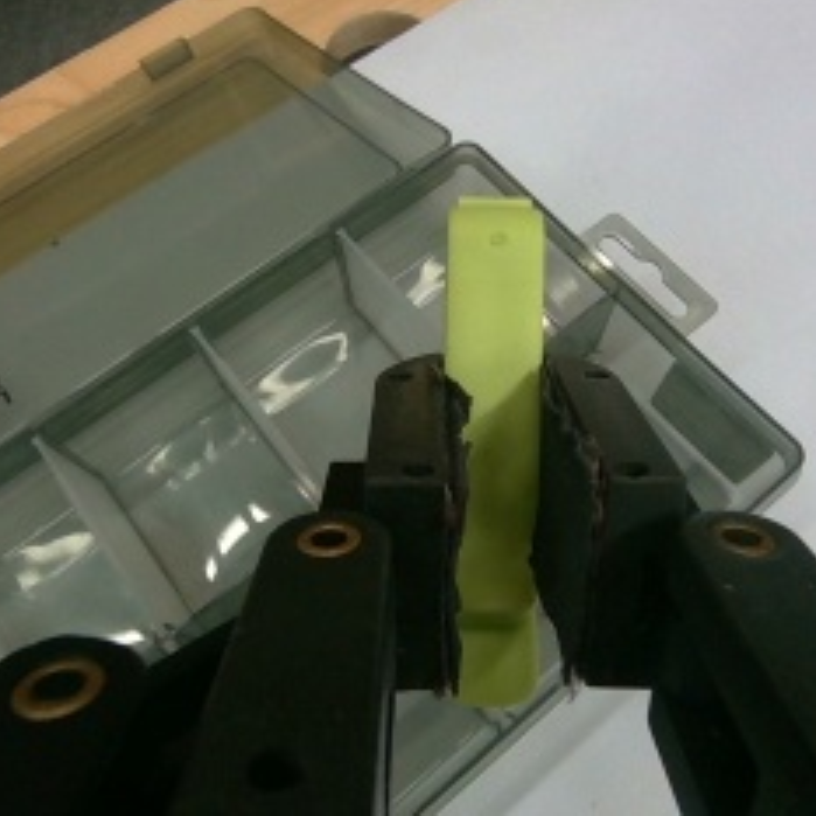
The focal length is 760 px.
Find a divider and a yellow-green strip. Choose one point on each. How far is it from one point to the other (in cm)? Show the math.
Divider: pixel (250, 411), depth ≈ 19.5 cm
Yellow-green strip: pixel (495, 344), depth ≈ 8.8 cm
Offset in the image plane ≈ 5.3 cm
Depth offset = 19.5 - 8.8 = 10.7 cm
Straight-line distance = √(offset in the image plane² + depth offset²) = √(5.3² + 10.7²) = 11.9 cm
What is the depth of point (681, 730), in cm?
7.1
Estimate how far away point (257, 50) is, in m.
0.29
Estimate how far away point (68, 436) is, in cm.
20.1
